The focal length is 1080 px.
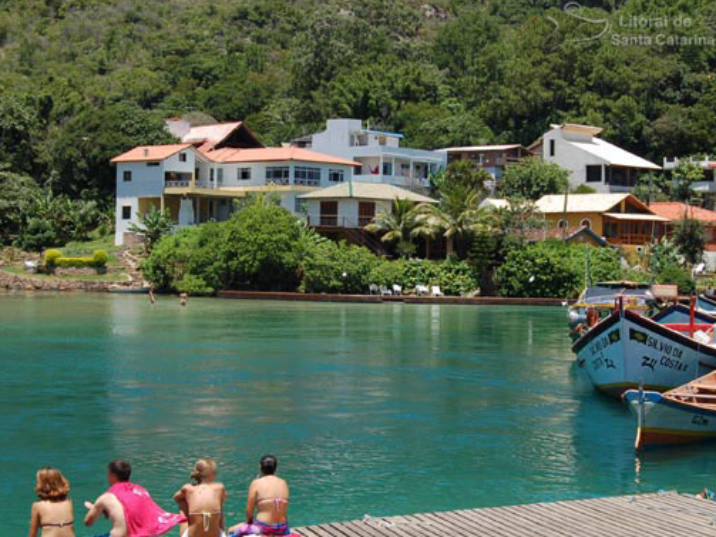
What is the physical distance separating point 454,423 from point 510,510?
37.0 feet

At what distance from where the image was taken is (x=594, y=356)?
2990 centimetres

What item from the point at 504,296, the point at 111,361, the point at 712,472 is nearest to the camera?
the point at 712,472

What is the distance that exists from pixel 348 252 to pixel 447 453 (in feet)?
157

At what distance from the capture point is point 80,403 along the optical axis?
27849mm

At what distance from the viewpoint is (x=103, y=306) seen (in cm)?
5913

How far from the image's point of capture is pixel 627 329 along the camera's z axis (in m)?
27.7

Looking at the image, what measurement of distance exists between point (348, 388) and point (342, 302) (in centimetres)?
3520

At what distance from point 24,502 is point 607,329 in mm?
16281

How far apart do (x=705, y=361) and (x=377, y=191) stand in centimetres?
5023

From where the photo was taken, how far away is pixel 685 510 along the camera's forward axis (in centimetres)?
1425

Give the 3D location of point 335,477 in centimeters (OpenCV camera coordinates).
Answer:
(-42, 386, 1985)

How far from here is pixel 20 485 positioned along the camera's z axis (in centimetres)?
1916

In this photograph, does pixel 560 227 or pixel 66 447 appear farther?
pixel 560 227

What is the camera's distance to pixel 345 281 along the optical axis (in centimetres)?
6897

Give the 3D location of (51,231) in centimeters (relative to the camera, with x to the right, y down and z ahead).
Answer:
(-2176, -262, 7731)

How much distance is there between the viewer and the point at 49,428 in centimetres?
2454

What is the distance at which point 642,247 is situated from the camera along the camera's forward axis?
74.7 metres

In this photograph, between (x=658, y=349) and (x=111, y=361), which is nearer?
(x=658, y=349)

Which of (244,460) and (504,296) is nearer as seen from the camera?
(244,460)

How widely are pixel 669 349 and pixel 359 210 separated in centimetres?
4941

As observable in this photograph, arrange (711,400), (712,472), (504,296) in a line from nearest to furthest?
1. (712,472)
2. (711,400)
3. (504,296)

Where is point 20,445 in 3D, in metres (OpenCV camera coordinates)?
(-7.04, 3.69, 22.62)
